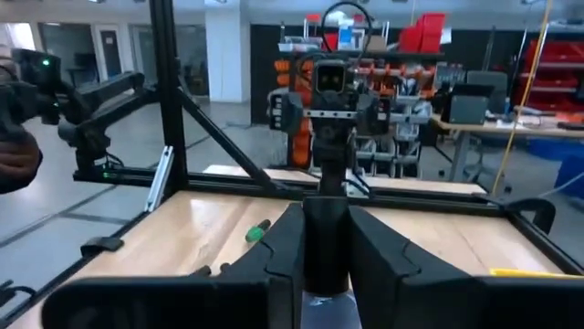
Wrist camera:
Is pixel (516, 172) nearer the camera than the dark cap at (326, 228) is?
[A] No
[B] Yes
[A] No

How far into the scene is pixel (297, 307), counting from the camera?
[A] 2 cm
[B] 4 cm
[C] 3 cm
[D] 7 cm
[D] 7 cm

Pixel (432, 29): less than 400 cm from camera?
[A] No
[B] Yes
[B] Yes

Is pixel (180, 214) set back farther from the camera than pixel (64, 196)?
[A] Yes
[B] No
[B] No

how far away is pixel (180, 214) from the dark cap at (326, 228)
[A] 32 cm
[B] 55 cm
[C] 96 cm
[B] 55 cm

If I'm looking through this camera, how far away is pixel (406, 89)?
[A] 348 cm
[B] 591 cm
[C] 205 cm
[C] 205 cm

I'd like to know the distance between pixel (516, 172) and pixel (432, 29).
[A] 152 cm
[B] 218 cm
[B] 218 cm

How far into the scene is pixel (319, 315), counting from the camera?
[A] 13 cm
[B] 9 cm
[B] 9 cm

